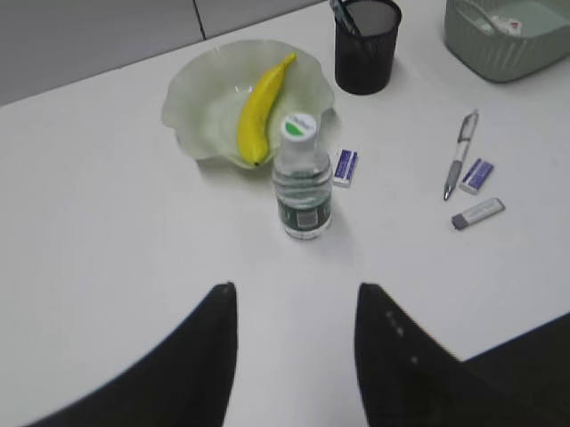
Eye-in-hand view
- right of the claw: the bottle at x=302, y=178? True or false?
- true
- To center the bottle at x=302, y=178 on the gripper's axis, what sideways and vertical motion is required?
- right: 0.4in; down: 2.0in
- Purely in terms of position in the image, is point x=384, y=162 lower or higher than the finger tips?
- higher
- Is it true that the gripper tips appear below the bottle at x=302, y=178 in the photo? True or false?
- true
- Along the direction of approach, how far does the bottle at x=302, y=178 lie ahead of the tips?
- 10.5in
